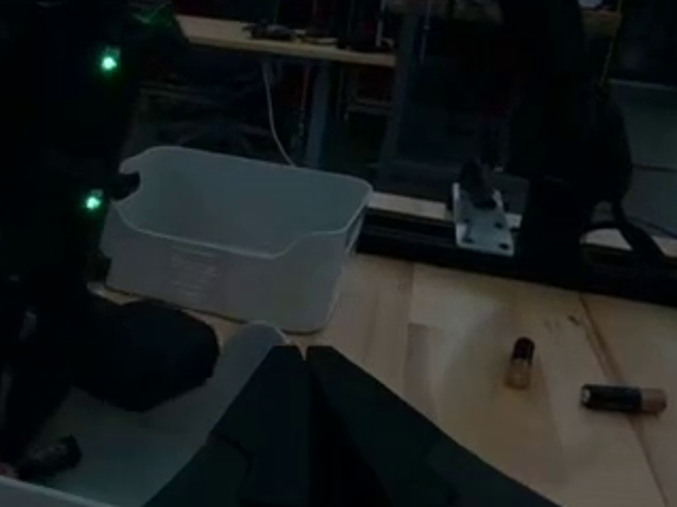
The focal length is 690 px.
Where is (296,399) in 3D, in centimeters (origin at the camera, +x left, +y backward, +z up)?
(0.5, -8.3, -1.8)

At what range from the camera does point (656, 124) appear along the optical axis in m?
5.14

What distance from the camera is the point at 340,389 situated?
0.09 meters

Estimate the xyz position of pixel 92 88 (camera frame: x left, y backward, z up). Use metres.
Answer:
(0.097, -0.262, 0.066)

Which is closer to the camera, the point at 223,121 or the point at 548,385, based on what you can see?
the point at 548,385

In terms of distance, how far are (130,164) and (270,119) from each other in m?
2.69

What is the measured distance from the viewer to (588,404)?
1.487ft

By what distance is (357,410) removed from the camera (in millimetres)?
81

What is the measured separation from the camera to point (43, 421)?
30.7 cm

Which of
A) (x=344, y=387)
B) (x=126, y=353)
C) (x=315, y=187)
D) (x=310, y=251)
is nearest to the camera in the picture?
(x=344, y=387)

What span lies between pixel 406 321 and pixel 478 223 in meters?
0.19

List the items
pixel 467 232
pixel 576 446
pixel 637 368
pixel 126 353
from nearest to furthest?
pixel 126 353
pixel 576 446
pixel 637 368
pixel 467 232

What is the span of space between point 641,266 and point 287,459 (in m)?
0.63

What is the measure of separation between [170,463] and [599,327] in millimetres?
364

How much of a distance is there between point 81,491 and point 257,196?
12.46 inches

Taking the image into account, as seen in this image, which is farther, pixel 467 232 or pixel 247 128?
pixel 247 128

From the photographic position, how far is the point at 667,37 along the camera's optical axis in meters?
5.16

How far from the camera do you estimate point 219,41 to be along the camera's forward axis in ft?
8.60

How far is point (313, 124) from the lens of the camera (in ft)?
9.92

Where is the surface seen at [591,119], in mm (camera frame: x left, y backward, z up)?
(-192, -560, 103)

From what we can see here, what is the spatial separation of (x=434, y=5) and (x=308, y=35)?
0.59 metres

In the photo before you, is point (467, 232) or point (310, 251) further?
point (467, 232)

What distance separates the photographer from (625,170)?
598 mm
